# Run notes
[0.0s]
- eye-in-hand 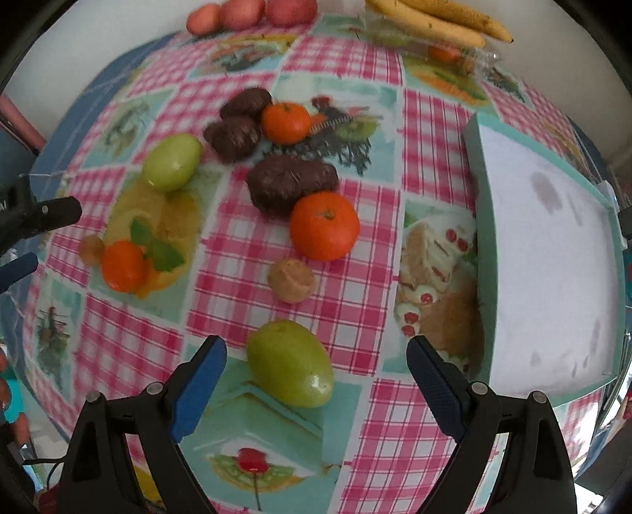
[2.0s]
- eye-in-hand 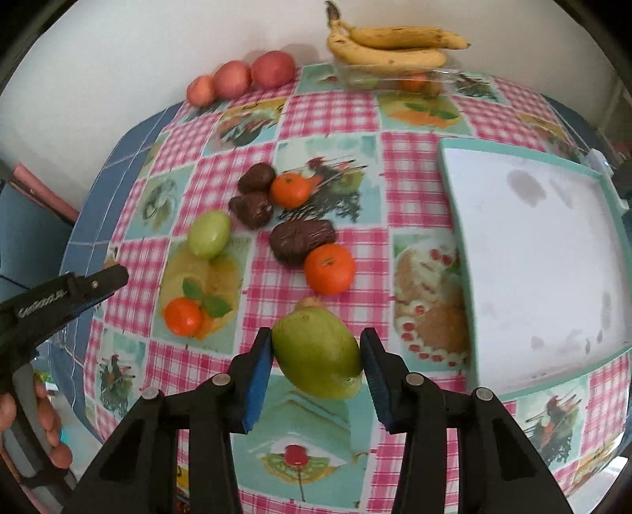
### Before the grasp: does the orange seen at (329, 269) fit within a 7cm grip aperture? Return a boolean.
True

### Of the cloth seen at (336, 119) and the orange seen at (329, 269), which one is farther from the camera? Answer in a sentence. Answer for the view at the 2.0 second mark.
The more distant is the cloth.

